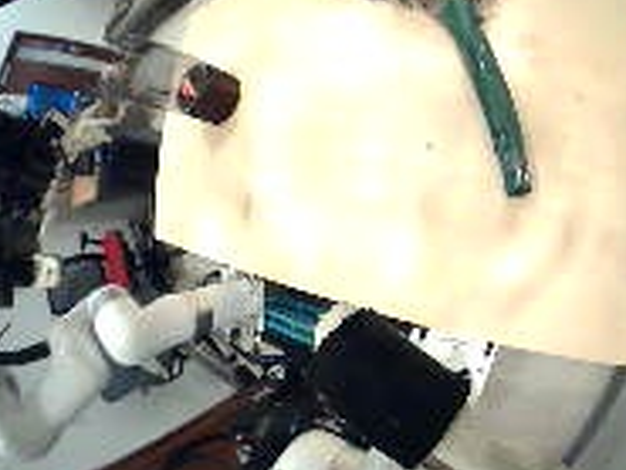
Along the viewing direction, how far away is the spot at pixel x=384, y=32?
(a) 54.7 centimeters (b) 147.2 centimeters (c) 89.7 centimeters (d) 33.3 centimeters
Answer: d
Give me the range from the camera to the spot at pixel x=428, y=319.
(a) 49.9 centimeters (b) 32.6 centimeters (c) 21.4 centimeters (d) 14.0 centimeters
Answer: b
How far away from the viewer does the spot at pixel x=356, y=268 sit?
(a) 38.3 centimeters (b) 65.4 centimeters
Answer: a
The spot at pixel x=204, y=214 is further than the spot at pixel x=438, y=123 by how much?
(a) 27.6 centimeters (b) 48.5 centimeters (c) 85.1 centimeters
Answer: a
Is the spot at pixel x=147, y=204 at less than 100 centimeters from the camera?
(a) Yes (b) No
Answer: b
